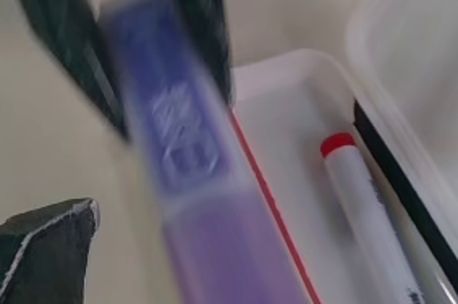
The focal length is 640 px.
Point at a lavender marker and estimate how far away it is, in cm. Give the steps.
Pixel: (235, 274)
Opposite edges: (155, 190), (245, 160)
Apparent size = √((245 − 155)² + (190 − 160)²) = 95 px
Actual size ≈ 2.4 cm
Depth = focal length × actual size / apparent size = 640 × 2.4 / 95 = 16.2 cm
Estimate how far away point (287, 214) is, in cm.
23.4
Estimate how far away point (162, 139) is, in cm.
16.7
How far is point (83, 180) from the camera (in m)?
0.245
